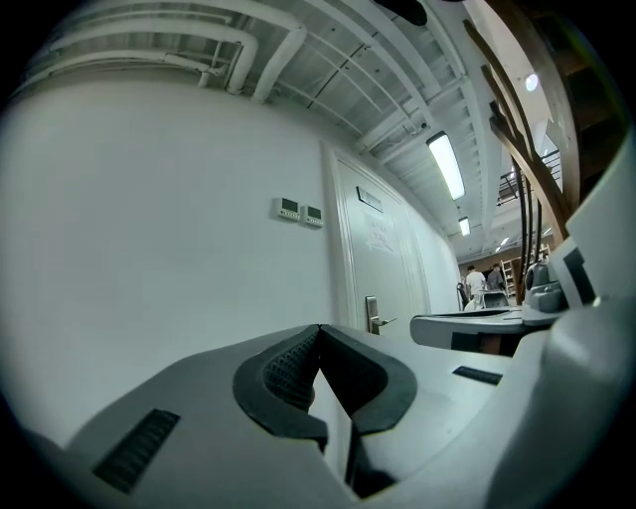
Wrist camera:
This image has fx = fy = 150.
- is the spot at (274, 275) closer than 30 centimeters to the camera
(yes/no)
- No
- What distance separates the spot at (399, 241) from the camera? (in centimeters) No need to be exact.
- Its depth is about 114 centimeters.
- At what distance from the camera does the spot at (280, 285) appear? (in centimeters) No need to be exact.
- Roughly 47 centimeters from the viewpoint.
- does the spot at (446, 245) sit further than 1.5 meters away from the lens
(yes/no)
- Yes
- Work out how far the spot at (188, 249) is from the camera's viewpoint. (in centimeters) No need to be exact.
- It's 34 centimeters away.
